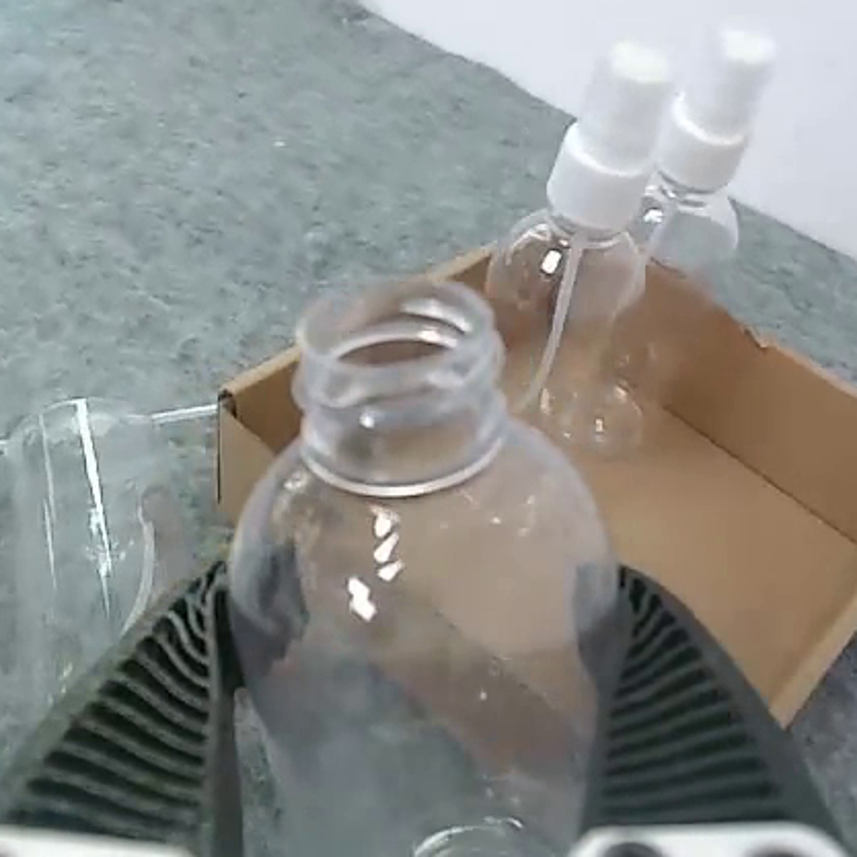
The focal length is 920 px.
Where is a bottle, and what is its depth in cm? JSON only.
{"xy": [424, 574], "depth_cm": 9.6}
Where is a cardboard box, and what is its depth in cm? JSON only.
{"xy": [775, 498], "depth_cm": 32.0}
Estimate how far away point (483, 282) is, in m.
0.30
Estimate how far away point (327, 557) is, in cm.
9.9
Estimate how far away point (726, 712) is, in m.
0.09
